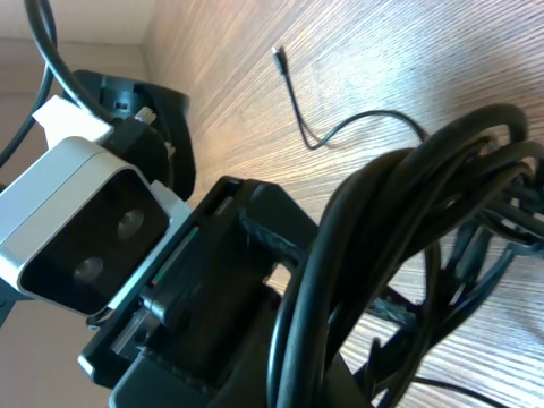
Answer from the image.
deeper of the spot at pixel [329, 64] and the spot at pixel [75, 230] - The spot at pixel [329, 64].
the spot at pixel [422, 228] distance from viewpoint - 0.095 meters.
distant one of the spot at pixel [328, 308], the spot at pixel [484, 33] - The spot at pixel [484, 33].
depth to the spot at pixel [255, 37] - 0.405 meters.
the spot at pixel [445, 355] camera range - 0.255 meters.
